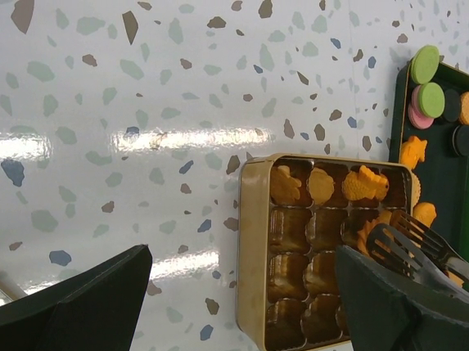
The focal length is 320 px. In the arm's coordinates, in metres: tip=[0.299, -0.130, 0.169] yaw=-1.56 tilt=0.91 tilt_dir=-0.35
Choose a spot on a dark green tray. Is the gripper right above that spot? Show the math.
Dark green tray: at (451, 179)
Spot straight below the gripper: (175, 223)
Gap right in the image ≈ 0.396 m
Gap up in the image ≈ 0.052 m
Image right, in the arm's axes = (cos(yaw), sin(yaw)) = (cos(-1.56), sin(-1.56)) = (0.011, -1.000)
Image up, in the arm's axes = (-sin(yaw), cos(yaw)) = (1.000, 0.011)
Move = gap right × image right + gap up × image up = 0.396 × (0.011, -1.000) + 0.052 × (1.000, 0.011) = (0.056, -0.395) m
Goal = tip + move = (0.299, -0.130) + (0.056, -0.395) = (0.355, -0.525) m
Distance to move = √(0.056² + (-0.395)²) = 0.399 m
Lined up (within 0.02 m)? 0.399 ≥ 0.02, so no
